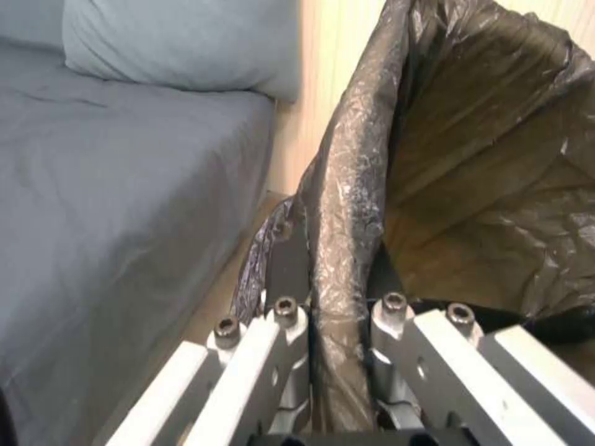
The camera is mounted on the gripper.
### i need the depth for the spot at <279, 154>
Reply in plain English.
The range from the camera to the spot at <279, 154> is 39.2 inches.

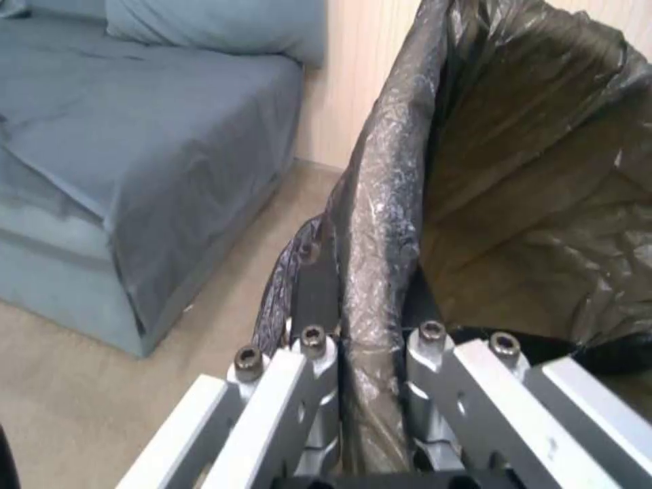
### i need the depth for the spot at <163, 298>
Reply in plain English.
The range from the camera to the spot at <163, 298> is 20.7 inches.

